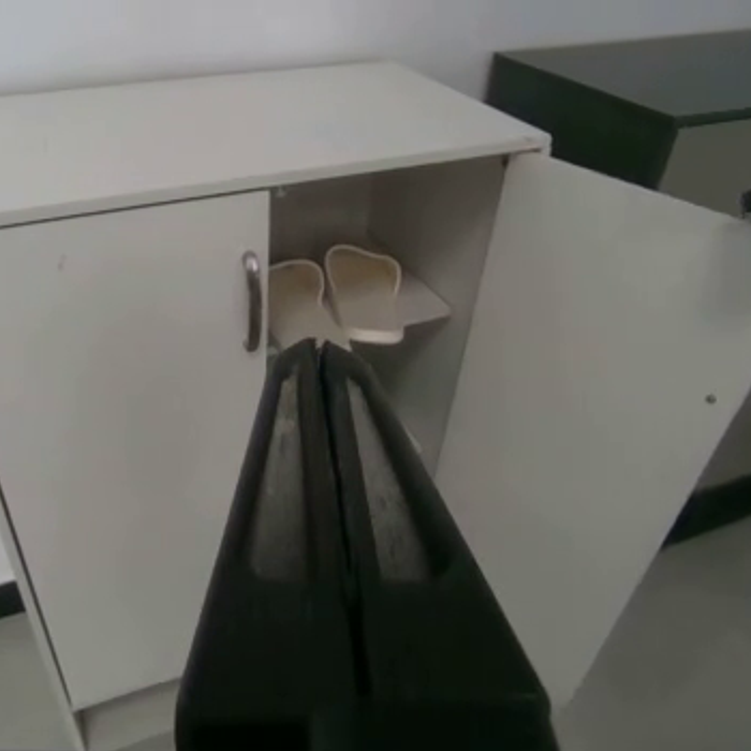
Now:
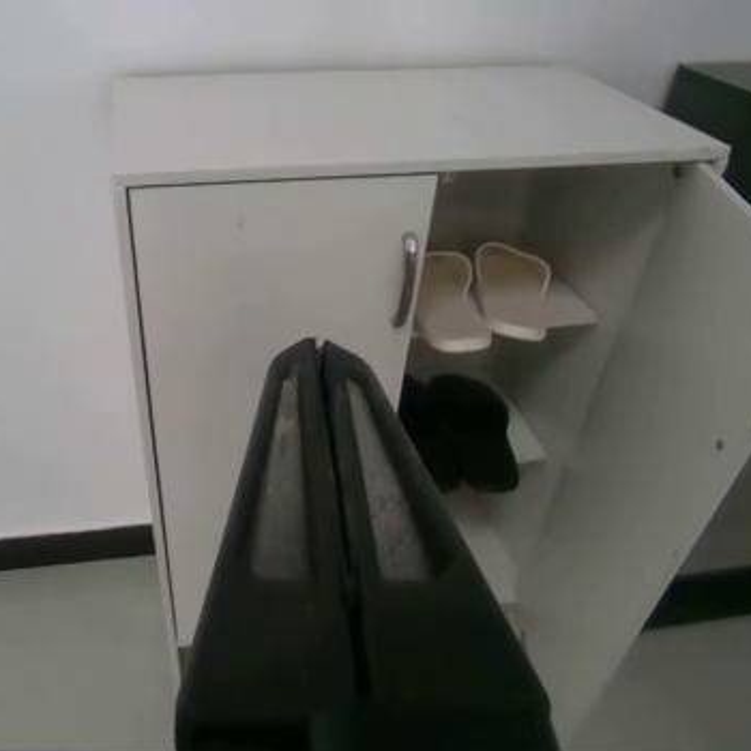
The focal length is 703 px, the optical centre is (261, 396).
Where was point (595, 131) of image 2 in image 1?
[423, 129]
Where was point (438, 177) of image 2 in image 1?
[271, 192]
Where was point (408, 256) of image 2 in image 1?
[251, 275]
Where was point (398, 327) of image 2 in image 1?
[251, 350]
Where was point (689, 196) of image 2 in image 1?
[523, 182]
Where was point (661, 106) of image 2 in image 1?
[483, 95]
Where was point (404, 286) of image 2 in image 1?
[252, 307]
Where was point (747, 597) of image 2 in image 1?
hidden
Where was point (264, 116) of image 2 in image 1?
[78, 140]
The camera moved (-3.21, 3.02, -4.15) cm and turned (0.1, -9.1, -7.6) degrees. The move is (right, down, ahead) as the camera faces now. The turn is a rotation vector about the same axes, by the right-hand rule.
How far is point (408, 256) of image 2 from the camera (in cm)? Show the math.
Same point in image 1: (251, 275)
Lens distortion: small
With the camera's turn undone = (251, 275) rotated by (-0.1, 9.1, 7.6) degrees = (379, 282)
Disparity in x = 379 - 408 = -29 px
Pixels from centre = 379 - 261 = 118 px
Depth = (focal length * move right - pixels from centre * move ahead) / disparity = (703 * (-3.21) - 118 * (-4.15)) / (-29) = (-2256.63 - (-489.7)) / (-29) = -1766.93 / (-29) = 60.9 cm
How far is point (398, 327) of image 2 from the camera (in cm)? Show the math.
Same point in image 1: (251, 350)
Lens distortion: small
With the camera's turn undone = (251, 350) rotated by (-0.1, 9.1, 7.6) degrees = (369, 357)
Disparity in y = 357 - 327 = 30 px
Pixels from centre = 357 - 396 = -39 px
Depth = (focal length * move down - pixels from centre * move ahead) / disparity = (703 * 3.02 - (-39) * (-4.15)) / 30 = (2123.06 - 161.85) / 30 = 1961.21 / 30 = 65.4 cm
